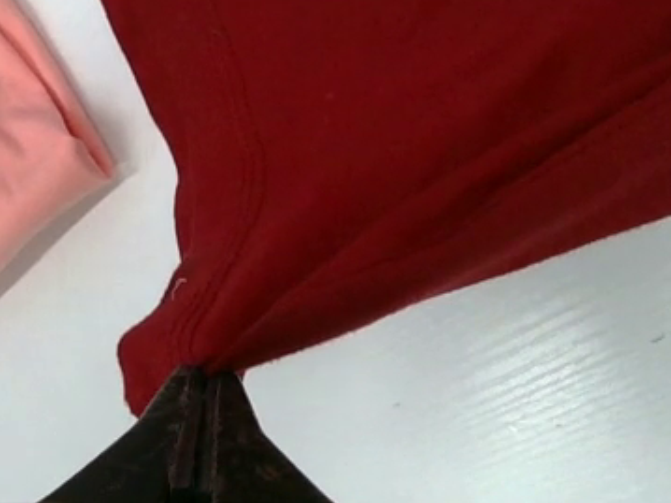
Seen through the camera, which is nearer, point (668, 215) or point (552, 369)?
point (668, 215)

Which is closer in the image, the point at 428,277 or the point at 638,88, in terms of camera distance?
the point at 638,88

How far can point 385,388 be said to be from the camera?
0.791ft

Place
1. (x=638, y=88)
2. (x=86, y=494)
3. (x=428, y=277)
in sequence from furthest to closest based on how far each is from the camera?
(x=428, y=277), (x=638, y=88), (x=86, y=494)

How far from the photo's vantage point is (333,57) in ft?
0.704

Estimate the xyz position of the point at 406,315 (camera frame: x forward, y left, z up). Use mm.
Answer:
(231, -21, -20)

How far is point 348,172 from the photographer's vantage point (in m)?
0.215

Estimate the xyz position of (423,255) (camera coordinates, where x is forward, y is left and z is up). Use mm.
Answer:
(211, -24, -1)

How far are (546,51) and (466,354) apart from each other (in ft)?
0.293

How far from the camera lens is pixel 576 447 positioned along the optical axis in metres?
0.225

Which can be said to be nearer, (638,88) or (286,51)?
(638,88)

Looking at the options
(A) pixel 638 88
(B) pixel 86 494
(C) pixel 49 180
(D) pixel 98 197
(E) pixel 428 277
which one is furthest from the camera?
(D) pixel 98 197

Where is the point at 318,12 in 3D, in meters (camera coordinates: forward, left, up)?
(0.213, 0.005, 0.068)

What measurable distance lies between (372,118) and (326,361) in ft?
0.271

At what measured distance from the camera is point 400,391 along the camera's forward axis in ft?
0.786

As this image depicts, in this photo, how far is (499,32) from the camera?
0.650ft

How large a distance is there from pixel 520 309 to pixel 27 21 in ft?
0.618

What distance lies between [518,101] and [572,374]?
0.262 ft

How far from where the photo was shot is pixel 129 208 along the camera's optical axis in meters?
0.257

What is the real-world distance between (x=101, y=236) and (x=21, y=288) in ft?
0.167

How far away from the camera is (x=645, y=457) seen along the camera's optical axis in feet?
0.717

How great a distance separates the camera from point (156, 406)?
0.370 feet

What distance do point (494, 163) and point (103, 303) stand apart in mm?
154
